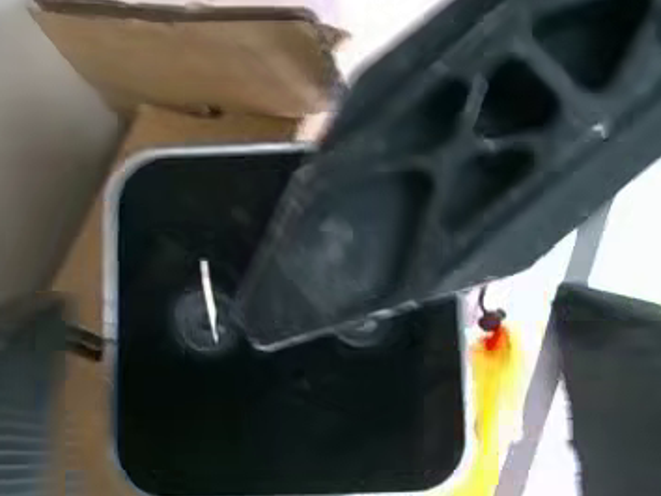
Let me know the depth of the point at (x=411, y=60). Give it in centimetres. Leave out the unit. 7.4
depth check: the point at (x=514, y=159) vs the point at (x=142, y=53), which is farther point at (x=142, y=53)
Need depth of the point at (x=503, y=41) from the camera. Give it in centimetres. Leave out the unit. 7.2
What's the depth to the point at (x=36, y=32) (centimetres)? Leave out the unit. 12.8
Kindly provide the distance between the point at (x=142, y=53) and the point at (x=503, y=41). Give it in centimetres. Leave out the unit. 6.8
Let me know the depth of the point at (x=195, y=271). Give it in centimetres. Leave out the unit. 9.5
